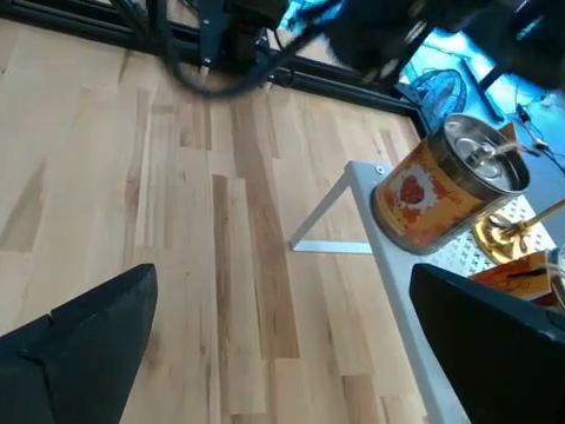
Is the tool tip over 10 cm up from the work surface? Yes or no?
Yes.

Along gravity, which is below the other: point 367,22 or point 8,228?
point 8,228

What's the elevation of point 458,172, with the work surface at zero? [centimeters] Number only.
23.5

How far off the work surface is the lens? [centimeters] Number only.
37.4

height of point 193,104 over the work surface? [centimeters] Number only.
0.0

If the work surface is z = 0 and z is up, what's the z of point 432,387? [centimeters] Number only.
15.6

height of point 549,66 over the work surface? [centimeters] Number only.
33.1

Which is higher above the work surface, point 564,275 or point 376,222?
point 564,275

